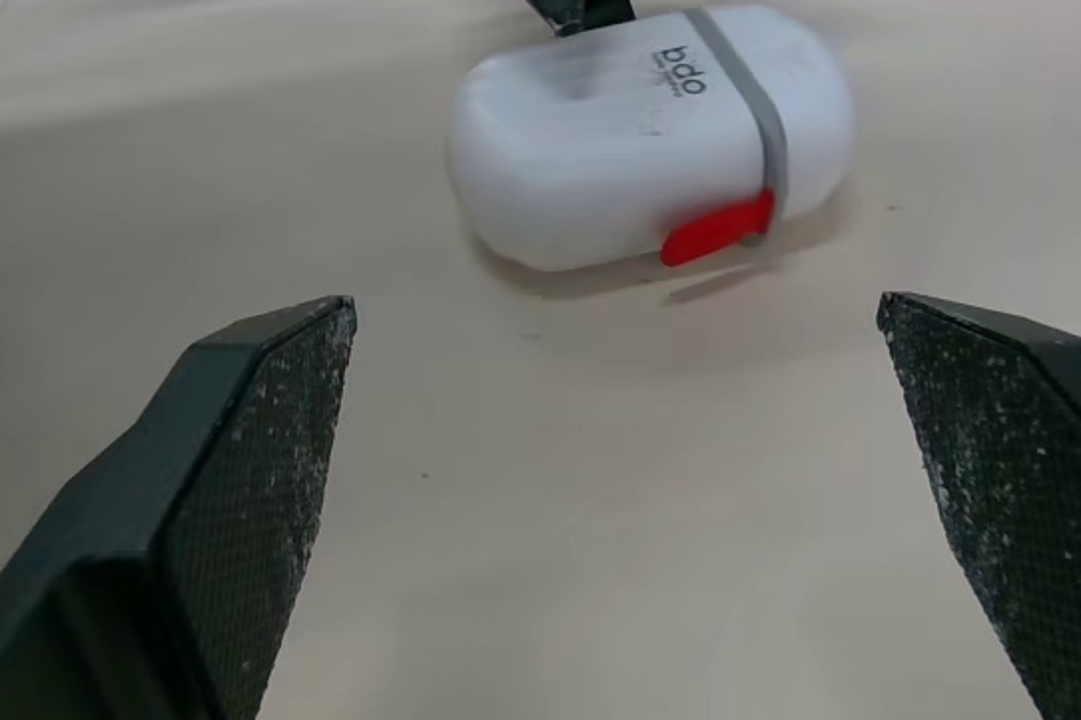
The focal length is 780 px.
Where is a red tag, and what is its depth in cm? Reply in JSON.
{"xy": [734, 222], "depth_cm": 19.8}
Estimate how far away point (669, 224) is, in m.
0.20
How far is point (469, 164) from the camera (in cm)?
19.8
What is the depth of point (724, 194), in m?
0.20
